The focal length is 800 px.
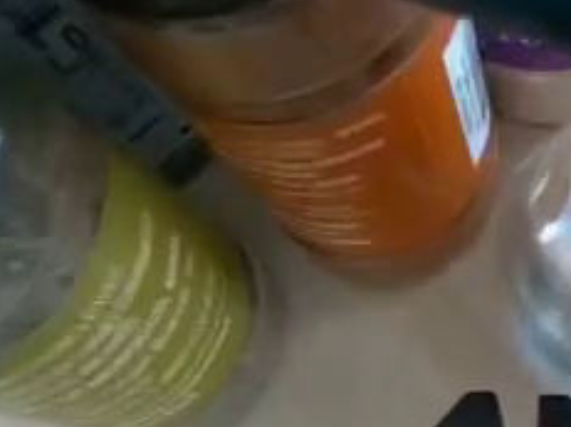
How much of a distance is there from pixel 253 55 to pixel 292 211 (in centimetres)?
4.0

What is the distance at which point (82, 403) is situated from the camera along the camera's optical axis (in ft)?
0.379

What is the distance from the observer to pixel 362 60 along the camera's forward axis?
0.090 metres

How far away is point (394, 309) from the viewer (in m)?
0.153

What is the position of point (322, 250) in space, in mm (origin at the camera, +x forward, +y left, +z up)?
(140, -7, -7)

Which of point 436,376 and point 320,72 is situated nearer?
point 320,72

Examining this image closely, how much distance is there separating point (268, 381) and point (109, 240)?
0.201ft

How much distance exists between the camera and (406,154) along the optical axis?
10.9 centimetres

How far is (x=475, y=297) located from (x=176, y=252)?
0.060 metres

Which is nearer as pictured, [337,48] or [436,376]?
[337,48]

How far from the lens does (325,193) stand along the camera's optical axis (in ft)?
0.371

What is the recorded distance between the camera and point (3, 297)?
3.62 inches

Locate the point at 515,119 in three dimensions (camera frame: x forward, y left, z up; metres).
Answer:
(0.157, -0.046, 0.019)

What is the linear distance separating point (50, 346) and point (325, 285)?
0.222 feet

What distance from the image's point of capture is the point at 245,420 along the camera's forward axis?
0.506ft

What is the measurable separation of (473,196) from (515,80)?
0.076 ft

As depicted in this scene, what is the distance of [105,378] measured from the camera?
0.372 ft

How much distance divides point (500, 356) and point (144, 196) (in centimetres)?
7.0

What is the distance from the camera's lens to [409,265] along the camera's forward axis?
144 mm

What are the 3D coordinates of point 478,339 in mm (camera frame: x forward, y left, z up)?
(145, -36, -23)
